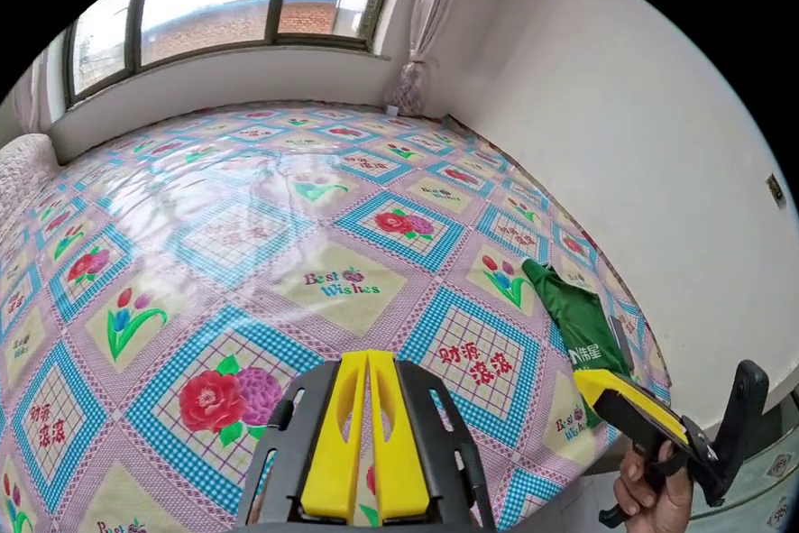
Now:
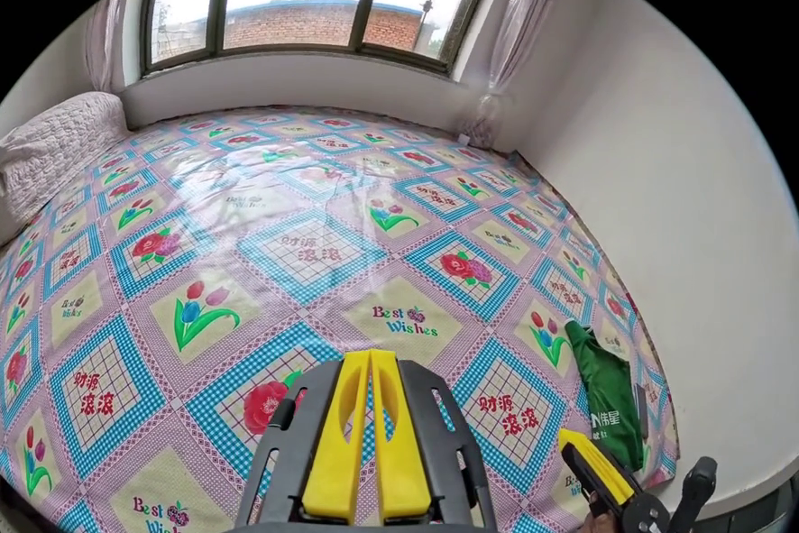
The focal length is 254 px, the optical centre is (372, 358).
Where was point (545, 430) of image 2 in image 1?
[521, 374]
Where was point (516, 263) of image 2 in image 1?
[458, 213]
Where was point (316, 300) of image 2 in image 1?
[244, 280]
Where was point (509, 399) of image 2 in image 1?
[472, 346]
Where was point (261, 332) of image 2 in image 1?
[189, 323]
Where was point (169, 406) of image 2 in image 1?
[111, 419]
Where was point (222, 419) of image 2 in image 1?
[160, 422]
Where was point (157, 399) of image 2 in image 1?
[99, 414]
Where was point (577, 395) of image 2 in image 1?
[549, 333]
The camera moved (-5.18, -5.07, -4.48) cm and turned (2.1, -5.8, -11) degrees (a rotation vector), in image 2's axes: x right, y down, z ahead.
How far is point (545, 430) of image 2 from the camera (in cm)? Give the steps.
In image 1: (521, 374)
Lens distortion: too large to triangulate
Depth ≈ 46.7 cm
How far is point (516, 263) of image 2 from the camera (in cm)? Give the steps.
In image 1: (458, 213)
Lens distortion: too large to triangulate
Depth ≈ 71.1 cm
